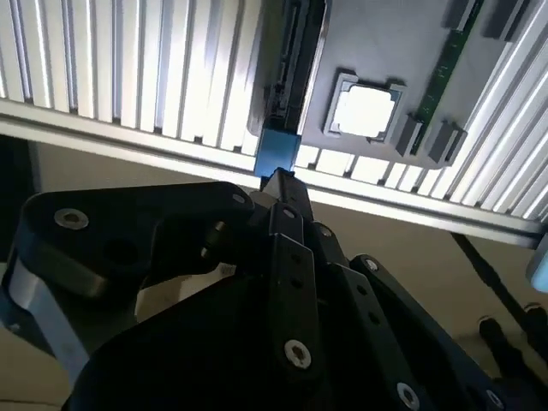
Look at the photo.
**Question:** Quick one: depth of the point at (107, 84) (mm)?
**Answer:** 311

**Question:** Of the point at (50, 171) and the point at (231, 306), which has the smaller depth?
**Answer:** point at (231, 306)

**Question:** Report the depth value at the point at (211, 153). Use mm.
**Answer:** 348

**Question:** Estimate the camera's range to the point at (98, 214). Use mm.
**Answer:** 78

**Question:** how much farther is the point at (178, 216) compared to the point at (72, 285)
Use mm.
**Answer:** 27

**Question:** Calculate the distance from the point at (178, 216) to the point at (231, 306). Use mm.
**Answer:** 30

